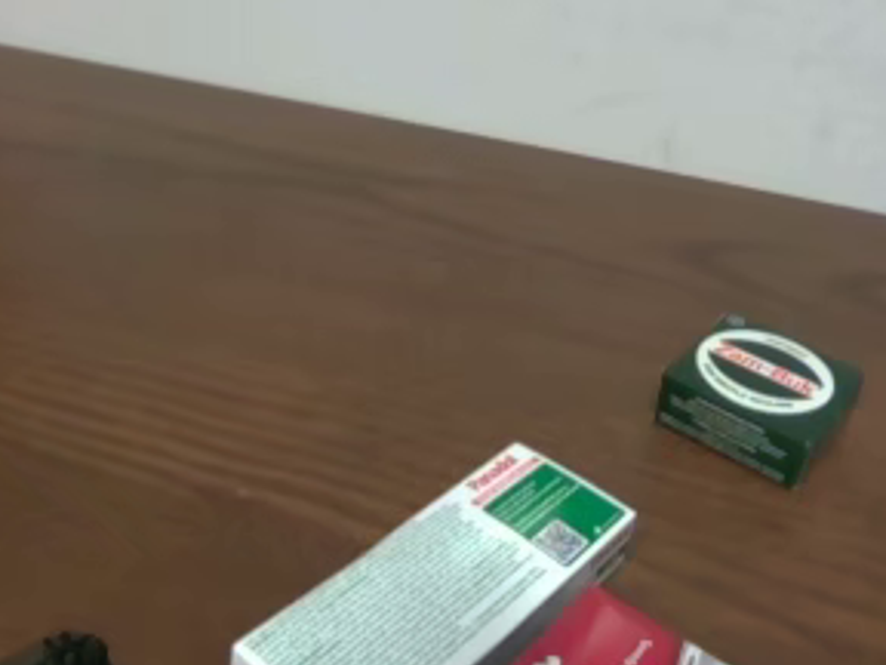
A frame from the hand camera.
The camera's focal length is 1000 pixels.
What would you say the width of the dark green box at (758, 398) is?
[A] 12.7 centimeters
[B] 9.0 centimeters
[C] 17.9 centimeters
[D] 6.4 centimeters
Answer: D
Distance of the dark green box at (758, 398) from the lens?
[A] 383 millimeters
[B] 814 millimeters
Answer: A
